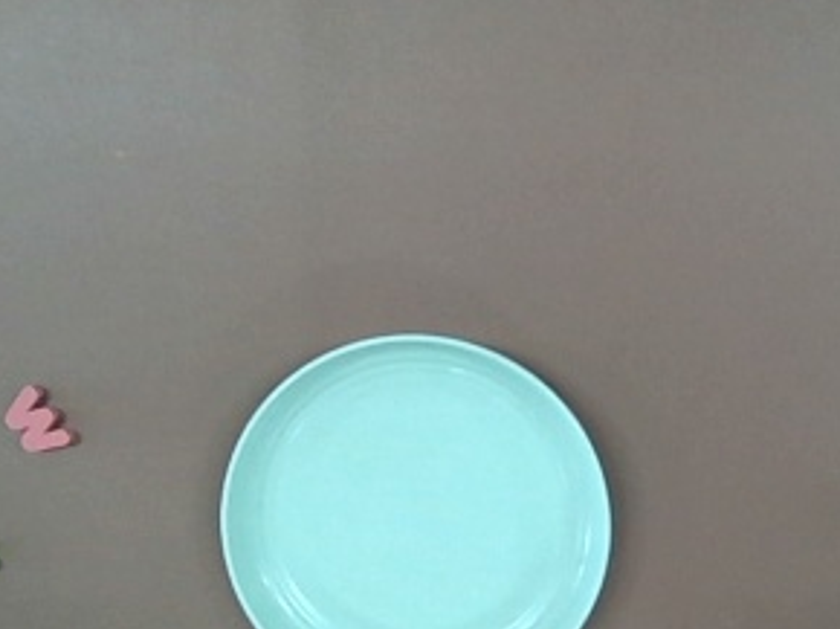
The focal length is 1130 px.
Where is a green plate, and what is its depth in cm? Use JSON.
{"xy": [412, 526], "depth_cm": 59.1}
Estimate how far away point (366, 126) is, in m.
0.561
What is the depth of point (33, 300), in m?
0.579
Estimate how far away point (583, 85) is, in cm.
55.6
